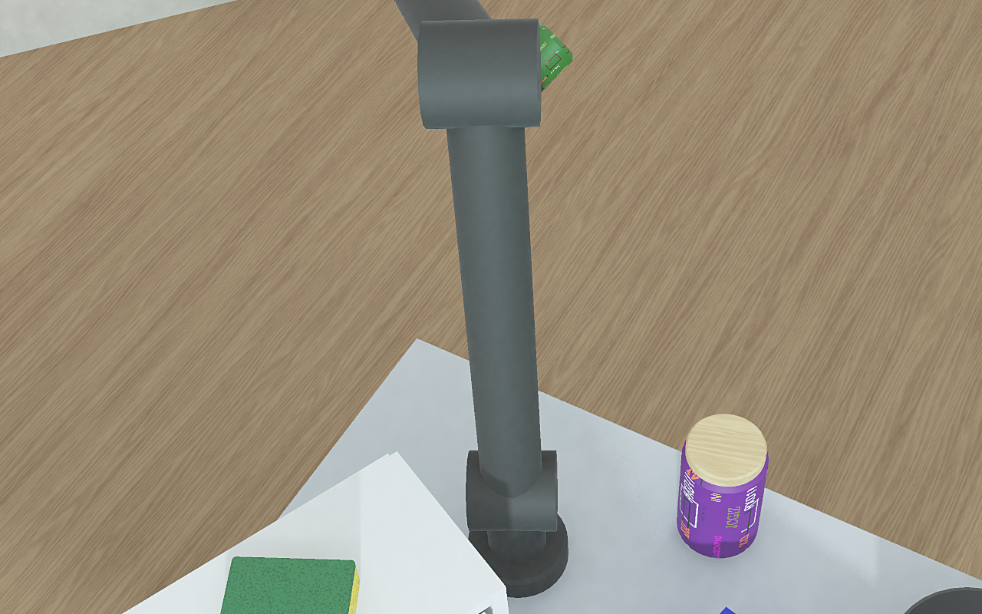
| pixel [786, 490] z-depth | 8.0 feet |
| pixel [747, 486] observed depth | 4.4 feet |
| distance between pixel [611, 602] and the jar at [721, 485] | 0.6 feet |
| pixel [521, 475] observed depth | 4.3 feet |
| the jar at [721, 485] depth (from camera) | 4.4 feet |
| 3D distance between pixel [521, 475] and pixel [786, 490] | 4.2 feet |
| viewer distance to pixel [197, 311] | 9.2 feet |
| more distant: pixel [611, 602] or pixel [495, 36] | pixel [611, 602] |
